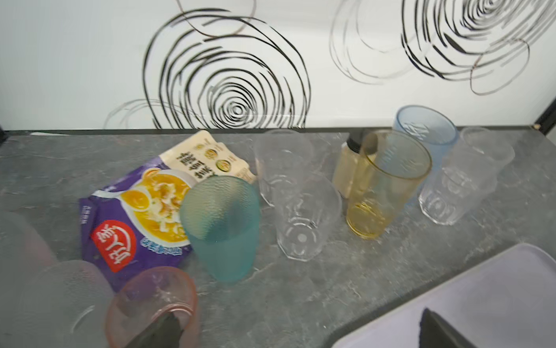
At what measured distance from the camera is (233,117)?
562 mm

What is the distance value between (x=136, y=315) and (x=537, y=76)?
0.83 meters

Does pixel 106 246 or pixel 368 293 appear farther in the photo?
pixel 106 246

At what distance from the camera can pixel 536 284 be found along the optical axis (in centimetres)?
34.4

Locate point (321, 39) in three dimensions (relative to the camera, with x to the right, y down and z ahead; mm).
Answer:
(81, -226, 472)

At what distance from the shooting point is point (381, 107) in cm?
56.9

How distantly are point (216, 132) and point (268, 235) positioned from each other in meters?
0.26

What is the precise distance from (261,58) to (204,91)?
125 mm

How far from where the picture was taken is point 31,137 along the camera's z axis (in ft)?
1.63

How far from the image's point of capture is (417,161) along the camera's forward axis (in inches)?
12.71

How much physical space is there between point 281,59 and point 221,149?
0.19 metres

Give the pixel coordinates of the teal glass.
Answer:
[221,226]

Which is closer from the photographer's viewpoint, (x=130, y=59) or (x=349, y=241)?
(x=349, y=241)

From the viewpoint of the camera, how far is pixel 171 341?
92mm

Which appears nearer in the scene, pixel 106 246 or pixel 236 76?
pixel 106 246

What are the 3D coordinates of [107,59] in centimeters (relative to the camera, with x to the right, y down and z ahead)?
(-28.7, -18.2, 47.7)

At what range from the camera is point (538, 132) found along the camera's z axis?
0.58 metres

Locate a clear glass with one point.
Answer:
[305, 213]

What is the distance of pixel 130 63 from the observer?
19.03 inches
